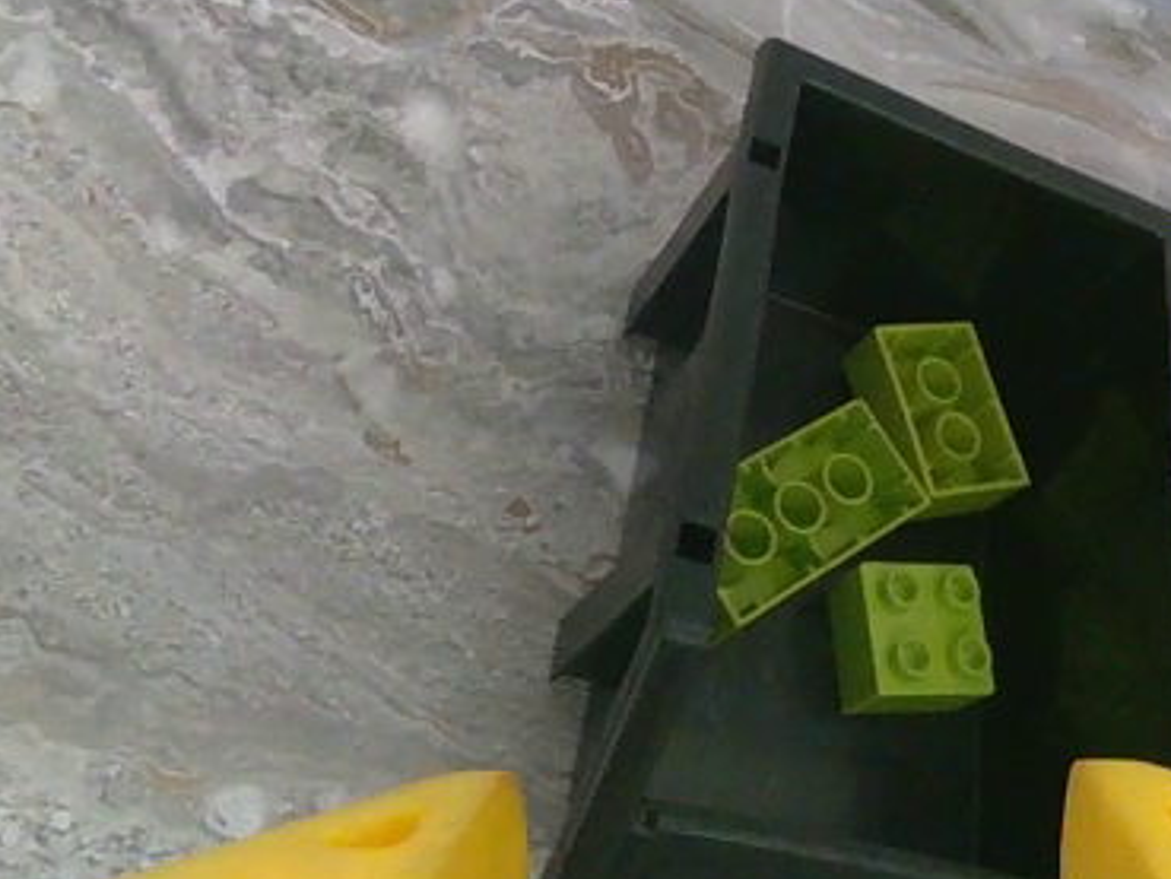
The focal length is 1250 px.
1. How wide must the gripper open to fit around the lime green brick at [906, 620] (centimeters)? Round it.
4 cm
2. Give me the direct distance from the black bin at [1048, 268] to the lime green brick at [906, 620]. In centimeters, please. Round it.
10 cm
3. What depth does the camera see the black bin at (centimeters)? Round it.
32 cm
4. Estimate the distance from the camera to the lime green brick at [906, 620]. In centimeters, please. Round it.
29 cm
